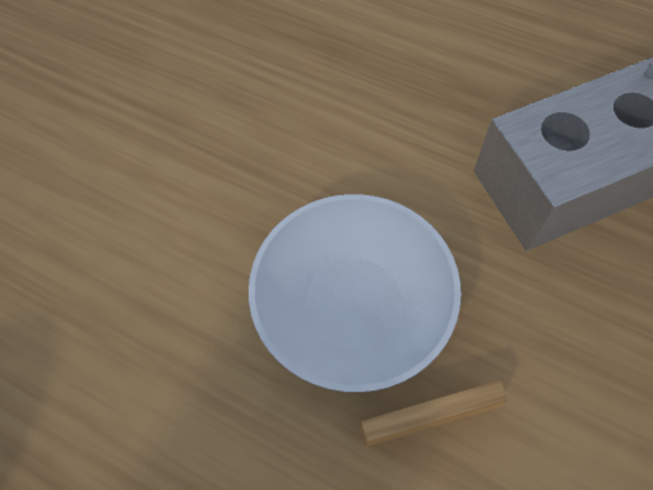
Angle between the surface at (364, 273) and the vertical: 90 deg
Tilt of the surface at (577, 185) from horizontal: 0 deg
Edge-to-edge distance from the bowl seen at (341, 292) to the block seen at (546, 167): 47 millimeters
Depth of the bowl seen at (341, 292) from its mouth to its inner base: 23 millimeters
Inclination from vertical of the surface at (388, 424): 90 deg
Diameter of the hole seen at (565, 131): 23 millimeters
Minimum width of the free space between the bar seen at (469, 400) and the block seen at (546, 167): 78 millimeters
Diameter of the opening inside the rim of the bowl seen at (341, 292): 94 millimeters
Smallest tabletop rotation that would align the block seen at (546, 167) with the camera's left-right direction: 23 deg
